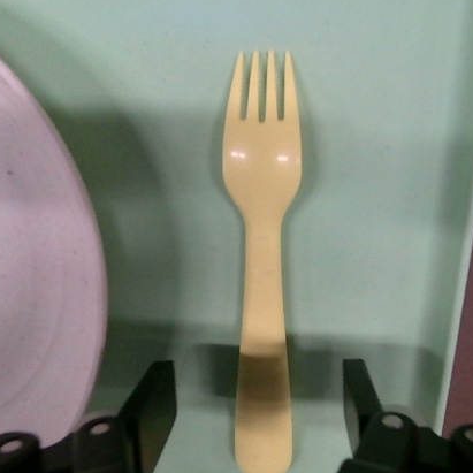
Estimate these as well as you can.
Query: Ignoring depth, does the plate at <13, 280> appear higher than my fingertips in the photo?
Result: Yes.
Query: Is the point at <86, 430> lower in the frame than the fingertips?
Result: Yes.
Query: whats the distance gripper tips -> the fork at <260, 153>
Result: 8.4 cm.
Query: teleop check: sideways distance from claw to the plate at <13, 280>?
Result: Left by 8.8 cm.
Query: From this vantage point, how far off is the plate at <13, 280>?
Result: 15.9 cm.
